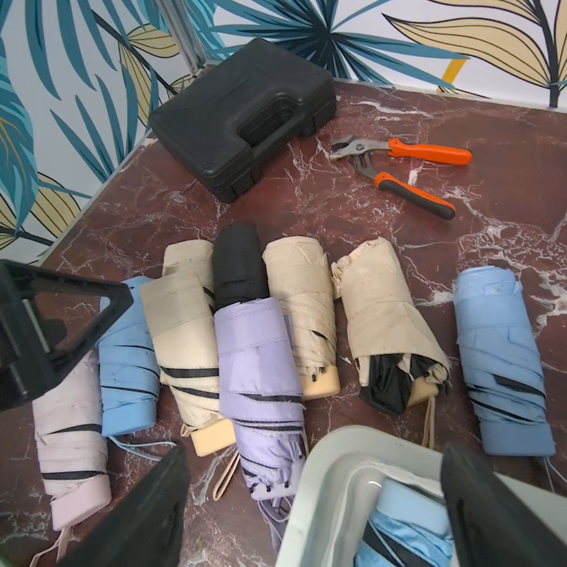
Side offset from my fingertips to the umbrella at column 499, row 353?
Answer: right by 0.160 metres
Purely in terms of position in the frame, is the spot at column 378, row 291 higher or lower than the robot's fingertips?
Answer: higher
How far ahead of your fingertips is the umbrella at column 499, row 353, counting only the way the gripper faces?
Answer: 0.163 metres
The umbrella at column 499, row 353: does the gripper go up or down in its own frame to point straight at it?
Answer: down
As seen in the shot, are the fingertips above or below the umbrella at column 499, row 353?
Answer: below
